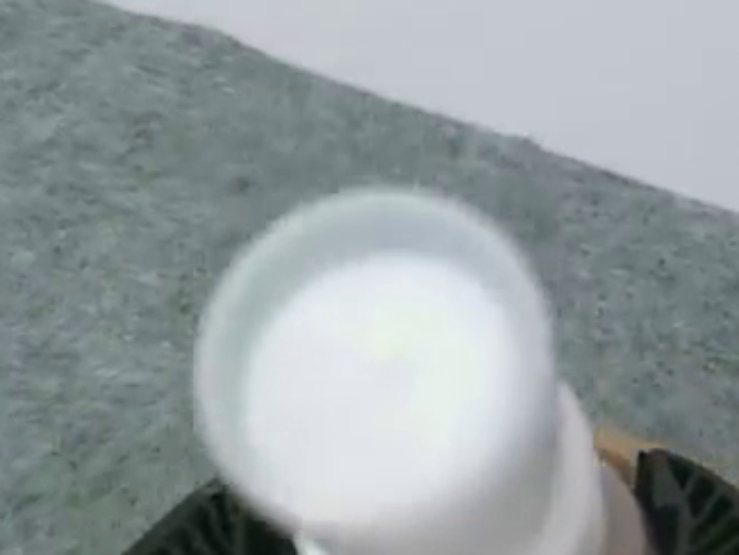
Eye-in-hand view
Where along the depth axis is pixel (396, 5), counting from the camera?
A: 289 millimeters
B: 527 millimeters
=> A
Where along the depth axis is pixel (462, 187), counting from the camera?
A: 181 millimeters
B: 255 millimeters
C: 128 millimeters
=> B
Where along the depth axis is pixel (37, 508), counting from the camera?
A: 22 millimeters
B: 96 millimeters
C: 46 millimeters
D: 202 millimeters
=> D
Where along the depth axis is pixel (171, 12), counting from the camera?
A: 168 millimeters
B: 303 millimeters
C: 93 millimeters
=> B
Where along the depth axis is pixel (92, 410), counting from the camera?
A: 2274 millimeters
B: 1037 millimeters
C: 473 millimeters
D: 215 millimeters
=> D
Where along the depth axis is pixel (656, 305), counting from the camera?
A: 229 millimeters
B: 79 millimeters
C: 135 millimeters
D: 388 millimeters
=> A
